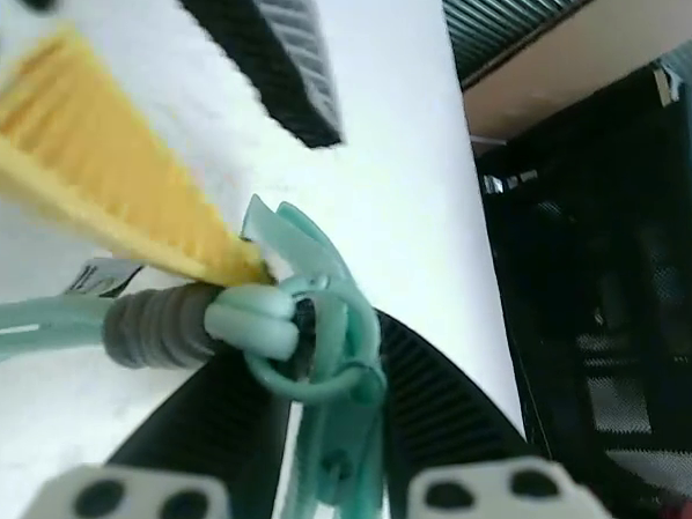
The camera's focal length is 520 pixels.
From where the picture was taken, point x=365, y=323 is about 11.5 cm away.
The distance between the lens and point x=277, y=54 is 10.7 cm.
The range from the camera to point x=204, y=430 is 9.1 cm.
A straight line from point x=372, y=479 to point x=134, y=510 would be 5.1 cm long.
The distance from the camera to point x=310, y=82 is 11.1 cm.
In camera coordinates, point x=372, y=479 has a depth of 10.8 cm.
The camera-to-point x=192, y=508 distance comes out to 7.4 cm.
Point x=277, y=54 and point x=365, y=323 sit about 5.9 cm from each other.
